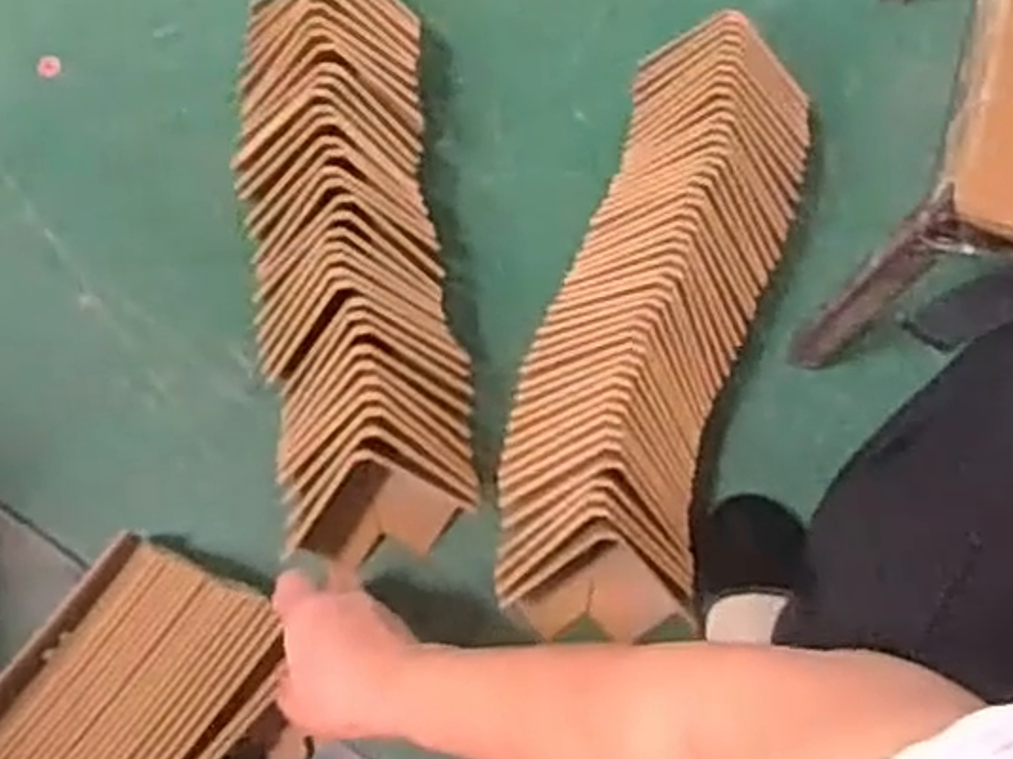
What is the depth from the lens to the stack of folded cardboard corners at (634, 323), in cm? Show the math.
Edges: (729, 8), (554, 638)
Physical size across the view ~ 42.1 cm
Size in pixels = sqrt((729 - 554)**2 + (638 - 8)**2) = 654 px
Focal length ~ 1210 px
Distance from the camera = focal length * physical size / size in pixels = 1210 * 42.1 / 654 = 77.9 cm
